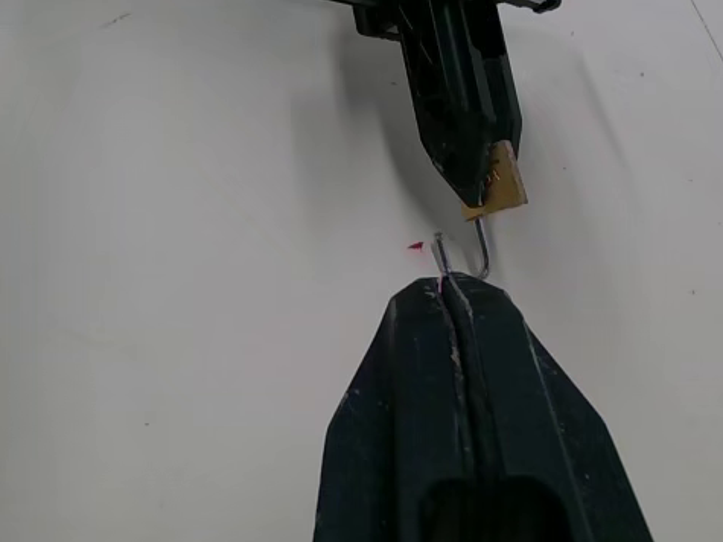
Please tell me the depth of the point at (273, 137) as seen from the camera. Approx. 9.4 inches.
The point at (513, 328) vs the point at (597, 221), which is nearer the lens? The point at (513, 328).
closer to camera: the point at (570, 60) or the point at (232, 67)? The point at (232, 67).
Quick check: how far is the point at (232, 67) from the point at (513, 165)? Approx. 5.0 inches.
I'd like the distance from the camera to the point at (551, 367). Approx. 2.9 inches.
